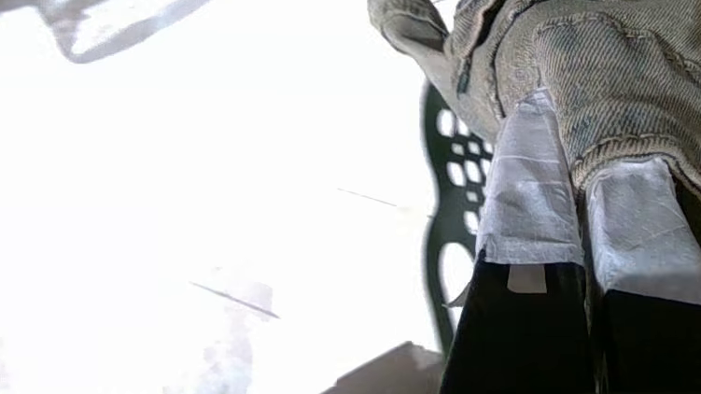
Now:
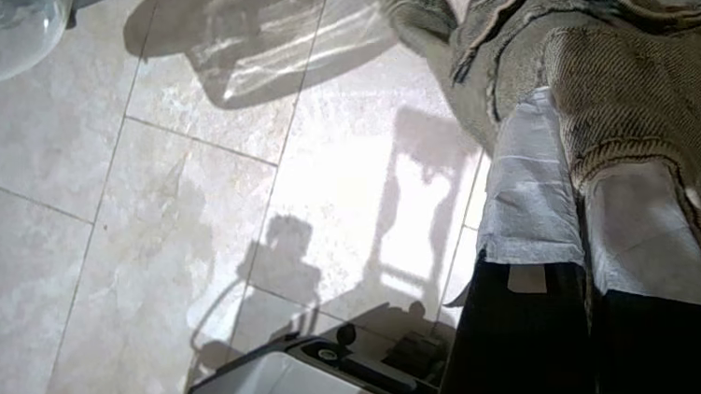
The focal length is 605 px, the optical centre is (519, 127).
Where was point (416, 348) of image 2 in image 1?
hidden
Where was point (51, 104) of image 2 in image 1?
out of view
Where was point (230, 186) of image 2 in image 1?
[87, 146]
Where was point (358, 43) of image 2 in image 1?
out of view
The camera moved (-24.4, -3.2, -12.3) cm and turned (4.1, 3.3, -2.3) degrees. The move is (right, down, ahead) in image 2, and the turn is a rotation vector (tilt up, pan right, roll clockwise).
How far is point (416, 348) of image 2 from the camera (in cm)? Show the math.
Match in image 1: hidden, so can't triangulate
Depth by eye ≈ 81.5 cm
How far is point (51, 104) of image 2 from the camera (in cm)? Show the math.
Match in image 1: out of view, so can't triangulate
Depth by eye ≈ 110.5 cm
